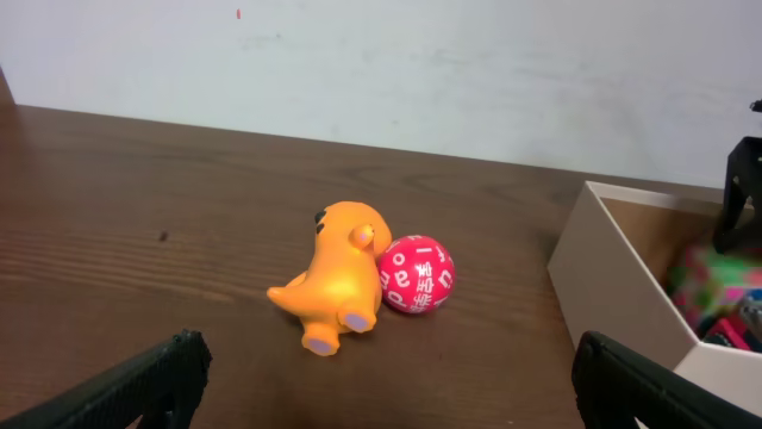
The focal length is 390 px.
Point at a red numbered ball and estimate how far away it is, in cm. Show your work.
Position in the image: (417, 267)
Opposite edges: (409, 236), (425, 312)
Apparent size = √((425 − 409)² + (312 − 236)²) = 78 px
True size ≈ 6.0 cm
Depth = focal length × true size / apparent size = 390 × 6.0 / 78 = 30.0 cm
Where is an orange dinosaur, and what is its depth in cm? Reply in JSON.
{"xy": [331, 296], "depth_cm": 25.3}
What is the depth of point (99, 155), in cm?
49.1
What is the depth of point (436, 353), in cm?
29.6
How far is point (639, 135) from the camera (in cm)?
59.1
